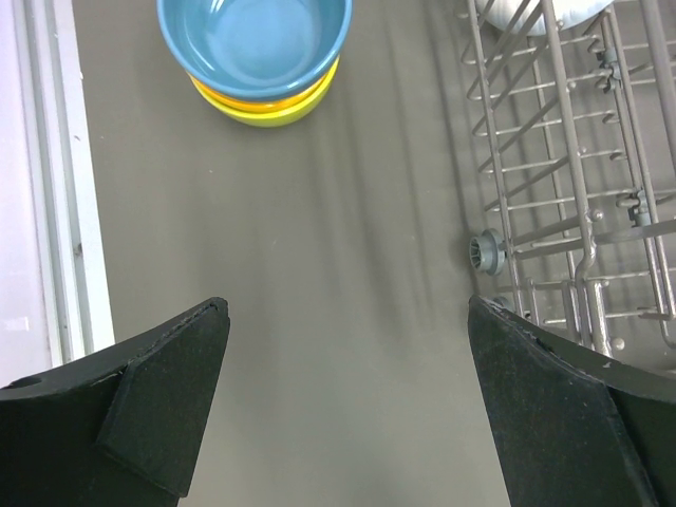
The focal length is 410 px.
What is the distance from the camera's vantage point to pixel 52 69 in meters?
0.368

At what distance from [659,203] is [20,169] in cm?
54.6

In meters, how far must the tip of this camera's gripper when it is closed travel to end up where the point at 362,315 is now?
0.175

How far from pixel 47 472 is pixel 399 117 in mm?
327

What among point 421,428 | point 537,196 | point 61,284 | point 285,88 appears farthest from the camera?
point 61,284

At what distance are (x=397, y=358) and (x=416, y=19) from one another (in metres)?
0.285

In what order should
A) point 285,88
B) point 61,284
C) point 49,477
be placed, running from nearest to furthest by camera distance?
point 49,477
point 285,88
point 61,284

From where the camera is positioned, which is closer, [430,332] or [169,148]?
[430,332]

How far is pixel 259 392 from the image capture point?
31.5 centimetres

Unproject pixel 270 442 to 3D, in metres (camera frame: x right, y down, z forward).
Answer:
(-0.055, 0.142, 0.310)

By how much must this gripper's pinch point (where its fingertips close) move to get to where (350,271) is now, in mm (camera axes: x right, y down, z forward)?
(4, -5, 176)

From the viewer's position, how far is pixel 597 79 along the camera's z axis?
34.5 cm

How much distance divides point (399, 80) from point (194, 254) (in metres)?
0.221

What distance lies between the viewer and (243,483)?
12.07 inches

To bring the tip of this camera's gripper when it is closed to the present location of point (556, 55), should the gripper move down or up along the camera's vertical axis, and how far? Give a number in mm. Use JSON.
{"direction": "up", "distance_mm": 106}

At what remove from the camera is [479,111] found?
1.120 ft

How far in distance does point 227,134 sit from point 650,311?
36.6 cm

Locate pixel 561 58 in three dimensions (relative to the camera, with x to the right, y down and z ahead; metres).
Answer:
(0.095, -0.085, 0.177)

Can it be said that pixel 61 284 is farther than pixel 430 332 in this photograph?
Yes

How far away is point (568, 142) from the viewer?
17.3cm

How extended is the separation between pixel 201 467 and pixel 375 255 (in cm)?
20.9

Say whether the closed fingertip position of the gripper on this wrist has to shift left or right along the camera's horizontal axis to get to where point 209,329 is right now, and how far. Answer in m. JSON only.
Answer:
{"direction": "left", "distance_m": 0.043}

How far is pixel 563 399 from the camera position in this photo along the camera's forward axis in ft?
0.269

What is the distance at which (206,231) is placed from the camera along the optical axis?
331 mm

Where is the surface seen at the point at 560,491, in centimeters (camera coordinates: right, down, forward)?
(4.5, 4.9, 8.4)

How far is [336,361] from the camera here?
31.7 centimetres
